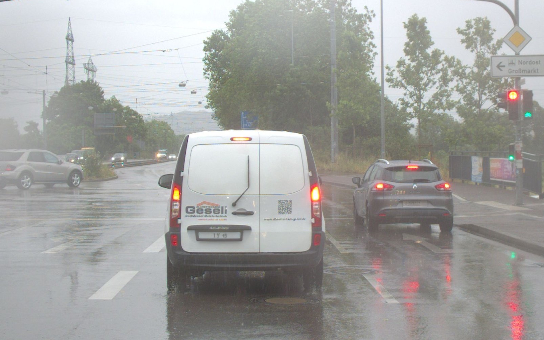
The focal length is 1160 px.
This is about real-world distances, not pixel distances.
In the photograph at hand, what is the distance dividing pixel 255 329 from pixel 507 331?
23.1 metres

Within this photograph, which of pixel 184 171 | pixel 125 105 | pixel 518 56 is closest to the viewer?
pixel 125 105

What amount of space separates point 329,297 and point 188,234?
5.35 feet

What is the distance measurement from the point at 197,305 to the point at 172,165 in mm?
1494

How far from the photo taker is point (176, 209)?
12392 millimetres

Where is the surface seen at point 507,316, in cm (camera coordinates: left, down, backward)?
(-653, 402, -3206)

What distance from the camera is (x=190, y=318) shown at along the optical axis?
12.2 meters

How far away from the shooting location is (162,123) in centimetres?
1230

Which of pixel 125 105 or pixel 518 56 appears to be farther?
pixel 518 56

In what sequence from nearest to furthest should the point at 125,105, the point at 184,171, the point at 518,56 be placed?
the point at 125,105 → the point at 184,171 → the point at 518,56

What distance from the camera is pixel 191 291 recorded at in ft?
40.3

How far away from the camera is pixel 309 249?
1233 centimetres

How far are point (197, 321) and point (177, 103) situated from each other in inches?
90.4

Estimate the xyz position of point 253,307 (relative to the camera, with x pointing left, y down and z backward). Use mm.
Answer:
(192, 1440, -12228)

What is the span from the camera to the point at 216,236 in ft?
40.5

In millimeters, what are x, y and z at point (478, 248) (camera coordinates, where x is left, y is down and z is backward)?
(-5716, 2156, -32021)

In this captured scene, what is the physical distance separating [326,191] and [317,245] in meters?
0.59

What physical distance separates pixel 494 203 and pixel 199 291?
22.4m

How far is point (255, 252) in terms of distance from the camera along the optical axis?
1226 centimetres

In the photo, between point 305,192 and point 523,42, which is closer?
point 305,192

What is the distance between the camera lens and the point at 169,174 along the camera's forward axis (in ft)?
40.3

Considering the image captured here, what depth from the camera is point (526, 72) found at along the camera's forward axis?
104ft

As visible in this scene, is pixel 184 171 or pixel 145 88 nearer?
pixel 145 88
